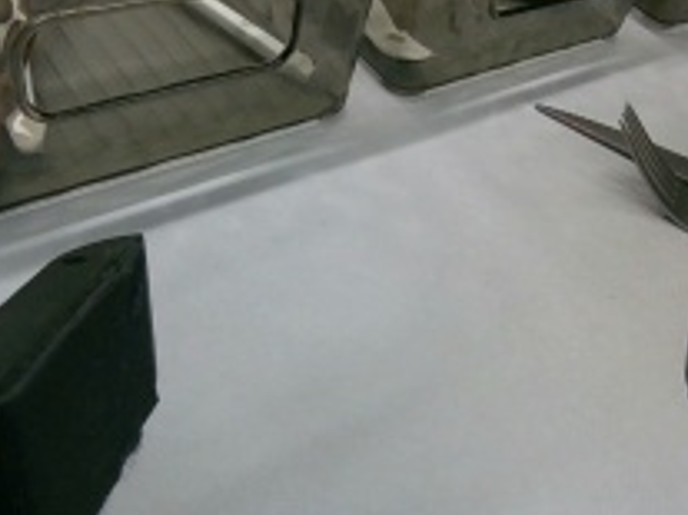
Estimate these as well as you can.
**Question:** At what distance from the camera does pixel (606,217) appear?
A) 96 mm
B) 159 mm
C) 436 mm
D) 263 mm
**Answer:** D)

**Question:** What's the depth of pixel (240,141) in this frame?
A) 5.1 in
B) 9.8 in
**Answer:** B)

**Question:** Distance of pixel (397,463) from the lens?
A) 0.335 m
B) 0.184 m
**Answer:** B)

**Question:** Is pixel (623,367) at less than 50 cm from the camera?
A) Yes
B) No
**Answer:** A)

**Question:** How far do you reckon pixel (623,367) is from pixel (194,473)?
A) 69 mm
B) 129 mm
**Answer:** B)

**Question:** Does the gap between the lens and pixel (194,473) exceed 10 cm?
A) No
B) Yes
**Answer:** B)

